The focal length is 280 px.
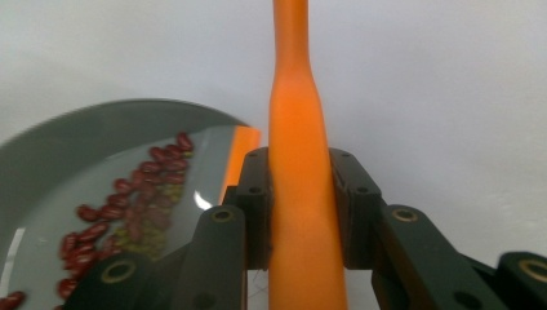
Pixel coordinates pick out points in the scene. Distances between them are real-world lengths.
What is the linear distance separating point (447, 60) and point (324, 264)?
0.21 metres

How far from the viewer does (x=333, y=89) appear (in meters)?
0.21

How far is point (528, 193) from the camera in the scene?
0.15 metres

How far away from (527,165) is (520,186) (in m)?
0.02

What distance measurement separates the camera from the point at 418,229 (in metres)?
0.07

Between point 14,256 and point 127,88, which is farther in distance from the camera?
point 127,88

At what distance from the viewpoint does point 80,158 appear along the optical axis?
17.7 cm

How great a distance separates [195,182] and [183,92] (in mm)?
83

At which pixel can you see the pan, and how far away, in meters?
(97,122), 0.181 meters

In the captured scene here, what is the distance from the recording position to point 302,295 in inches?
2.78

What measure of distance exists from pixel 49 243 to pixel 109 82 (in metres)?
0.14

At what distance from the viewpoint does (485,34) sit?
0.731 ft

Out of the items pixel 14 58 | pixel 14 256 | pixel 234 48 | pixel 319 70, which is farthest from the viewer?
pixel 14 58

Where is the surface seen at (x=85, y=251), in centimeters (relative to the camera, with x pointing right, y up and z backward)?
(-10.2, -5.2, -15.1)

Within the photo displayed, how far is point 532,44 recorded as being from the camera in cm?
21.1

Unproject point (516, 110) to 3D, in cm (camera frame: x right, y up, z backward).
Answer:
(16.0, 2.9, -18.1)

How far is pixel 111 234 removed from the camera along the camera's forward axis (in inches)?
6.20

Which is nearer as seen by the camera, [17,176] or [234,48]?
[17,176]
